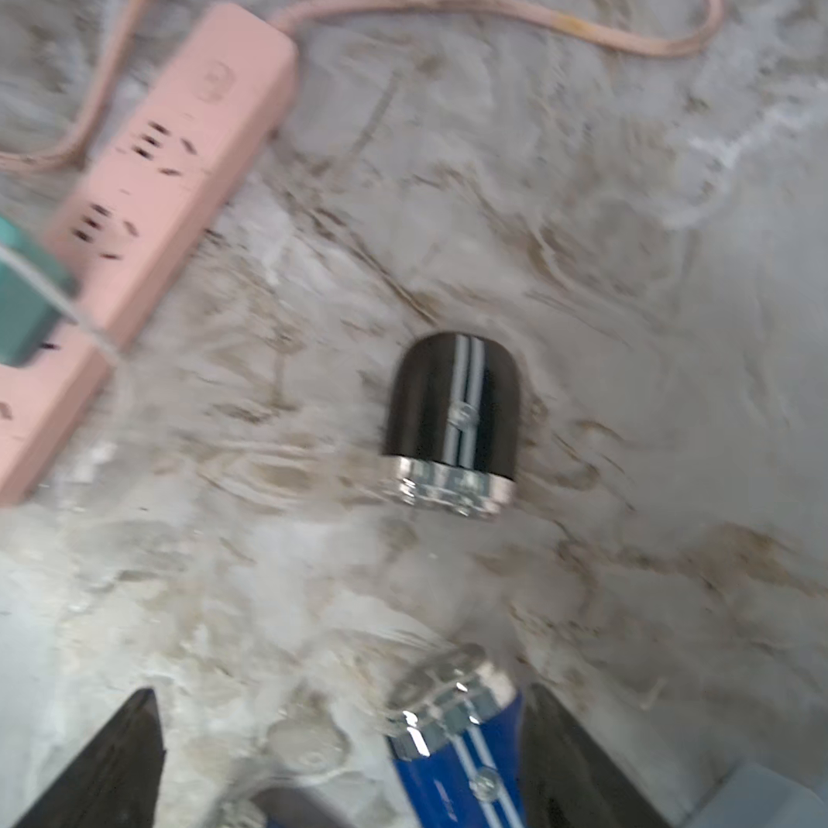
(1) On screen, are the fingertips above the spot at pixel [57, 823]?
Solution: yes
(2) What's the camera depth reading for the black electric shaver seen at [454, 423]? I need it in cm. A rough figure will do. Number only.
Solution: 21
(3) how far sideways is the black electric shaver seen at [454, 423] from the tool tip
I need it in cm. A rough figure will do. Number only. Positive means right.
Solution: 4
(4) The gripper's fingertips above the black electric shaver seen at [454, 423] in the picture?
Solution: no
